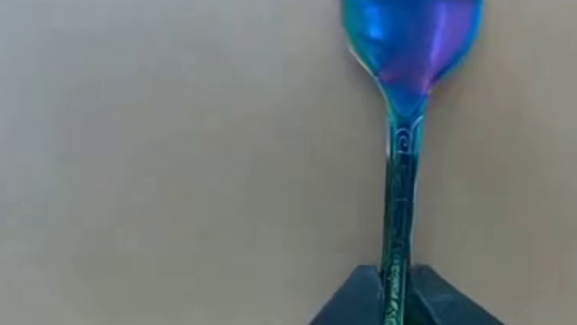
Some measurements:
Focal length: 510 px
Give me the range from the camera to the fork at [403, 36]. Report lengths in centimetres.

From where the picture was taken, the fork at [403, 36] is about 9.3cm away.

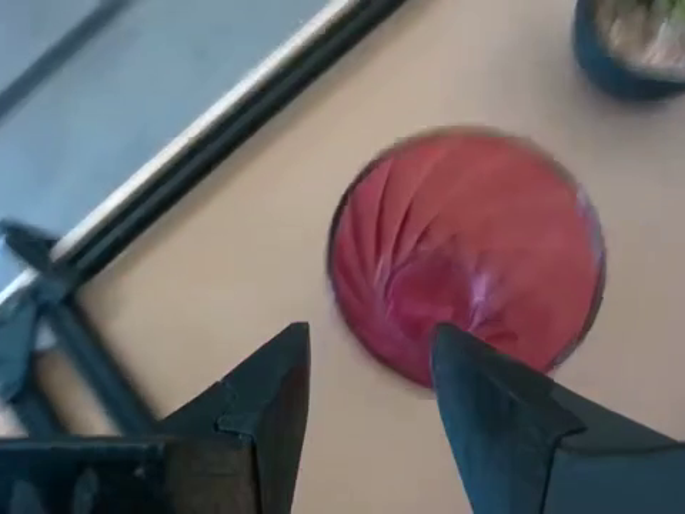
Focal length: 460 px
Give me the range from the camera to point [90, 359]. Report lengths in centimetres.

From where the picture was taken, point [90, 359] is about 33.4cm away.

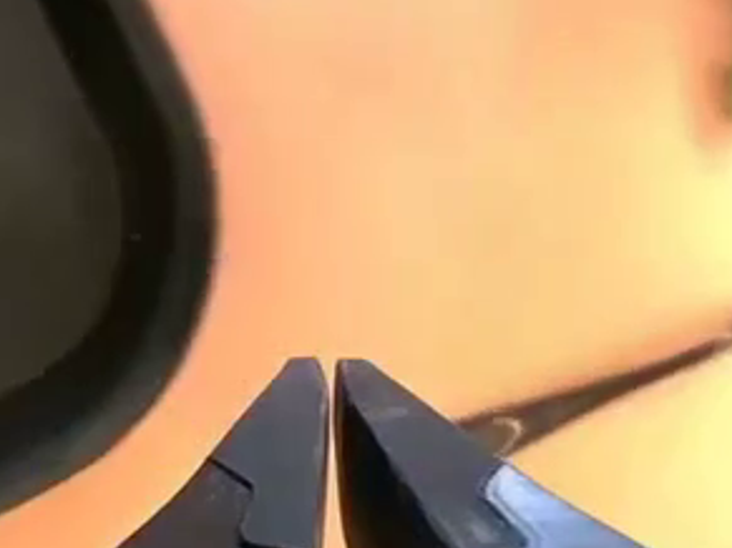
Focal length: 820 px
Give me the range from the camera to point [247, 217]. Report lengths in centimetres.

From where the picture was taken, point [247, 217] is about 20.7cm away.

